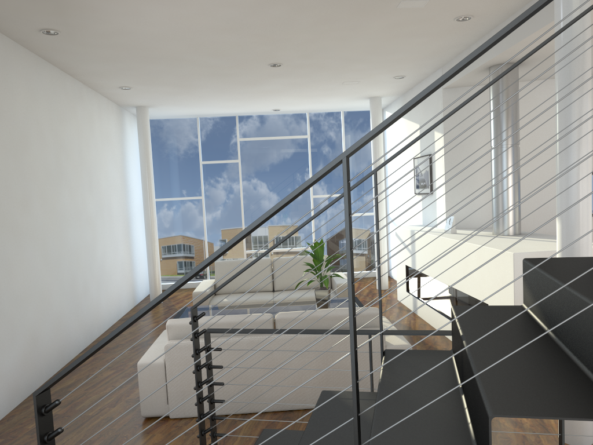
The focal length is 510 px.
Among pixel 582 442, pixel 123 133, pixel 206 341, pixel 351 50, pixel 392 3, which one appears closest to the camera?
pixel 206 341

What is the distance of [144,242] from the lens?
22.7 feet

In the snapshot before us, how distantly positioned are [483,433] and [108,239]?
494 cm

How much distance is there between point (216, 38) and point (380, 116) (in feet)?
10.2

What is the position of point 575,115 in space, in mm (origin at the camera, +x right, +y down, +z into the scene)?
(1259, -542, 2313)

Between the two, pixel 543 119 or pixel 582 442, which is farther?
pixel 543 119

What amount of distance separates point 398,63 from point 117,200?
3.36 meters

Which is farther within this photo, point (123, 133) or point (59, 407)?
point (123, 133)

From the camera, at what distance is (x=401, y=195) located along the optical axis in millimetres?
6633

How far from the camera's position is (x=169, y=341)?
2966mm

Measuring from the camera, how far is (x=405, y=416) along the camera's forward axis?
1.35m

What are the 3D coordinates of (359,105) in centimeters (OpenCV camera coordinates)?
(85, -175, 687)

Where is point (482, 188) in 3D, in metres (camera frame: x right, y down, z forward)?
(1.80, -0.46, 4.95)

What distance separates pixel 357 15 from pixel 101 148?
3.15m

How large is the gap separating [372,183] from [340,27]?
4.02 meters

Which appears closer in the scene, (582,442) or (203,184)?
(582,442)

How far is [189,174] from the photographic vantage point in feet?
23.9

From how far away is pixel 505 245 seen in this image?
11.3ft

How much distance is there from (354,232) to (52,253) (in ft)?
14.7

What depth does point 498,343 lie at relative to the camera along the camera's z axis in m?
1.38

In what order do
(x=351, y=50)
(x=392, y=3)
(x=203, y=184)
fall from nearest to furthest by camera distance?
(x=392, y=3), (x=351, y=50), (x=203, y=184)

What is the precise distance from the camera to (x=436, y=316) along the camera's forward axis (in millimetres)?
4534

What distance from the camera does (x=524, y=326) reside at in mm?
1537
